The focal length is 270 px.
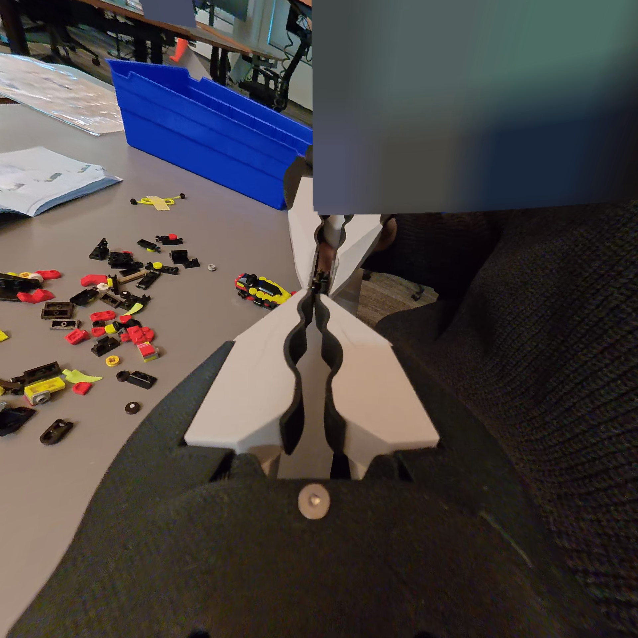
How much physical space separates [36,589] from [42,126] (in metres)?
0.546

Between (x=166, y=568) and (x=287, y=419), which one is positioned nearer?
(x=166, y=568)

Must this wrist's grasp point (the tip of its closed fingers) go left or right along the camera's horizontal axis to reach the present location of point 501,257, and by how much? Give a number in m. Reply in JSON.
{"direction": "right", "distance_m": 0.150}

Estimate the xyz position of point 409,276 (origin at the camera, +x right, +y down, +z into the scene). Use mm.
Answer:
(118, -55, 349)

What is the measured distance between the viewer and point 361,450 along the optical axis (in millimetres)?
71

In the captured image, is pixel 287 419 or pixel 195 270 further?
pixel 195 270

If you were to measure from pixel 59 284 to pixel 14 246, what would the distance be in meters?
0.060

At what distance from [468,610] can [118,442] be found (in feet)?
0.641

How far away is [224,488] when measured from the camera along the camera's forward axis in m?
0.052

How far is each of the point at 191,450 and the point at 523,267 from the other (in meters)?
0.225

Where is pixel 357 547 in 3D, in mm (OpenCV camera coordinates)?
(6, 38, 45)

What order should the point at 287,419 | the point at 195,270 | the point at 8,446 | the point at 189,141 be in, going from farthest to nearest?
the point at 189,141 > the point at 195,270 > the point at 8,446 > the point at 287,419

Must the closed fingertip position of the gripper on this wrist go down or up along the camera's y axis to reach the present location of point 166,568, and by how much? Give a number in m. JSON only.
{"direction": "down", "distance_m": 0.054}

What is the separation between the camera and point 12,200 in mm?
261

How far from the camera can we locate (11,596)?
115mm

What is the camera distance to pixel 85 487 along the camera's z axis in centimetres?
14.6

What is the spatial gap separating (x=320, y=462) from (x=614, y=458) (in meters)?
0.159

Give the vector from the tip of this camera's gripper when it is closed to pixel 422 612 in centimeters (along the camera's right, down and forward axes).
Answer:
(1.5, 5.6, -11.4)

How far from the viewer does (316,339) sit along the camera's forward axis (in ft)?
0.939

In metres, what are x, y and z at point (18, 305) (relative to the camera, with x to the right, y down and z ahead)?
(-0.224, -0.010, 0.200)

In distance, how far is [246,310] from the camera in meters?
0.279

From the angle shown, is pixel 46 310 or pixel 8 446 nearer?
pixel 8 446

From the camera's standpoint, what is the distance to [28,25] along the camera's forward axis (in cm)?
225.3

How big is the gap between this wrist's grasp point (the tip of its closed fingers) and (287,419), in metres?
0.093

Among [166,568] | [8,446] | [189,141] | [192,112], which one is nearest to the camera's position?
[166,568]

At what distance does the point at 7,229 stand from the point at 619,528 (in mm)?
452

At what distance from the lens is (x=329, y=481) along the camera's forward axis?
5.3 centimetres
